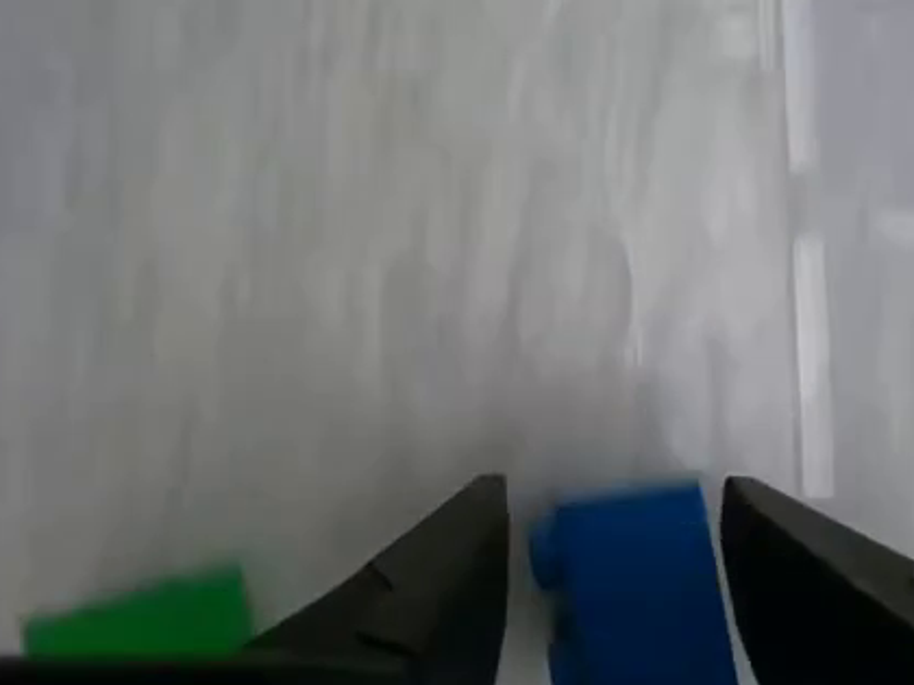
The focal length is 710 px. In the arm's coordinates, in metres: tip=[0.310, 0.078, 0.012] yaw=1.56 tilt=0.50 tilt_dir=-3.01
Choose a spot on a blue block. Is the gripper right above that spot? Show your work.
Blue block: at (634, 609)
Where the gripper would land: (611, 510)
Offset right in the image ~ 0.002 m
Offset up in the image ~ -0.013 m
Image right, in the arm's axes = (cos(yaw), sin(yaw)) = (cos(1.56), sin(1.56)) = (0.011, 1.000)
Image up, in the arm's axes = (-sin(yaw), cos(yaw)) = (-1.000, 0.011)
Move = offset right * image right + offset up * image up = 0.002 * (0.011, 1.000) + (-0.013) * (-1.000, 0.011) = (0.013, 0.002) m
Goal = tip + move = (0.310, 0.078) + (0.013, 0.002) = (0.323, 0.080) m
Distance to move = sqrt(0.013**2 + 0.002**2) = 0.013 m
Lined up (within 0.02 m)? 0.013 < 0.02, so yes
